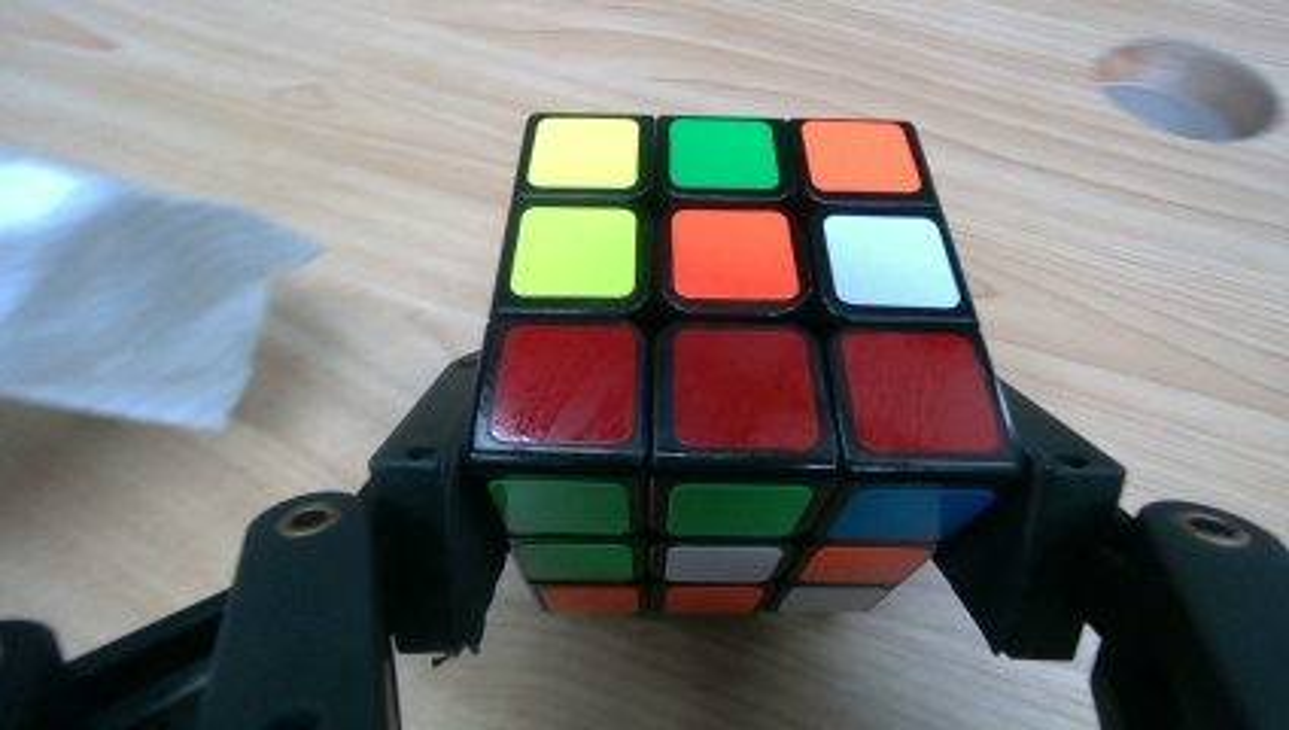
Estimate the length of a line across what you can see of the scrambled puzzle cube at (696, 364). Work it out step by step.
True size ≈ 5.5 cm
Edge pixels: (484, 364), (986, 364)
Size in the image = 986 − 484 = 502 px
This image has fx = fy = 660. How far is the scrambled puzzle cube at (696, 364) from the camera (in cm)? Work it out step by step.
Distance from the camera = focal length × true size / size in the image = 660 × 5.5 / 502 = 7.2 cm
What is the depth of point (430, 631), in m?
0.07
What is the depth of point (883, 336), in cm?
7.4
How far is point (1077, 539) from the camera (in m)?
0.07
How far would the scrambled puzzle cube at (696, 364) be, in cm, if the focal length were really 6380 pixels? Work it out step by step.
Distance from the camera = focal length × true size / size in the image = 6380 × 5.5 / 502 = 69.9 cm
